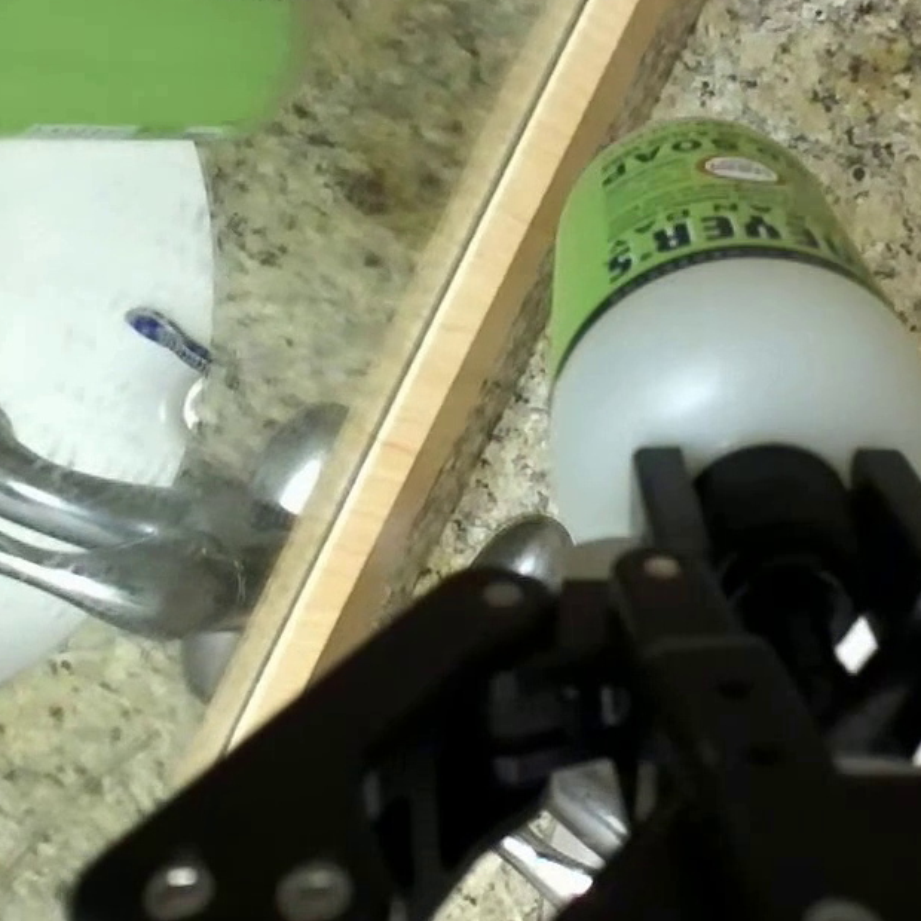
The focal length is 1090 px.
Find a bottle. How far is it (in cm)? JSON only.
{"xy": [733, 346], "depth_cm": 17.0}
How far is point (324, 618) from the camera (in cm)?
37.4
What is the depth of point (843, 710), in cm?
13.1
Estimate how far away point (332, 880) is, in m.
0.08
